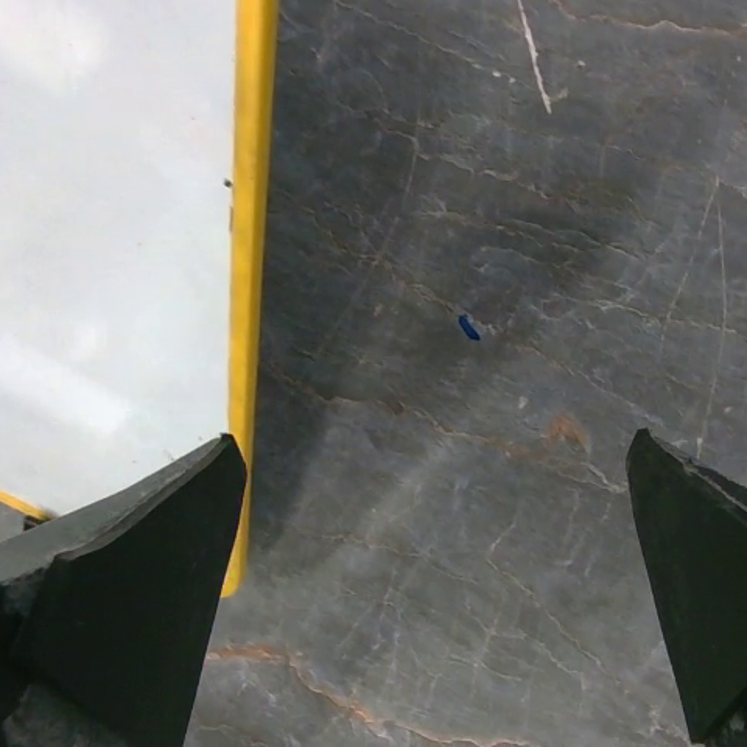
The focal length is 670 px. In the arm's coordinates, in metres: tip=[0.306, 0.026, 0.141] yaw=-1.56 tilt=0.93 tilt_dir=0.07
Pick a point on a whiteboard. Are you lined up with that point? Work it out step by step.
Whiteboard: at (8, 128)
Where the gripper would land if lowered straight down: (467, 429)
Offset right in the image: about -0.102 m
Offset up in the image: about 0.076 m
Image right, in the arm's axes = (cos(yaw), sin(yaw)) = (cos(-1.56), sin(-1.56)) = (0.011, -1.000)
Image up, in the arm's axes = (-sin(yaw), cos(yaw)) = (1.000, 0.011)
Move = offset right * image right + offset up * image up = -0.102 * (0.011, -1.000) + 0.076 * (1.000, 0.011) = (0.075, 0.103) m
Goal = tip + move = (0.306, 0.026) + (0.075, 0.103) = (0.381, 0.129) m
Length of the move = sqrt(0.075^2 + 0.103^2) = 0.127 m
Lined up (within 0.02 m)? 0.127 >= 0.02, so no
